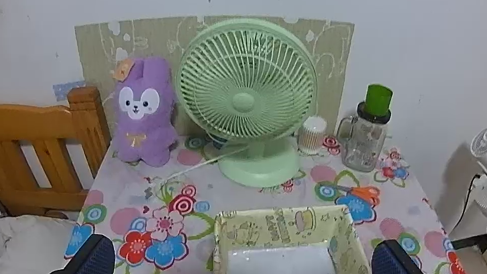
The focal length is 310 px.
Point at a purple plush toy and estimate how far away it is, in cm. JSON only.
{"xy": [146, 97], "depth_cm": 59.2}
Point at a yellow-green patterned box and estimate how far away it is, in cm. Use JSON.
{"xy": [328, 227], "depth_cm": 45.5}
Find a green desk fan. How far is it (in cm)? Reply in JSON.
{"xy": [244, 76], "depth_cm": 41.9}
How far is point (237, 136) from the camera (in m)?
0.504
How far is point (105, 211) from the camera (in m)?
0.541
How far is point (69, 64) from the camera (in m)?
0.610
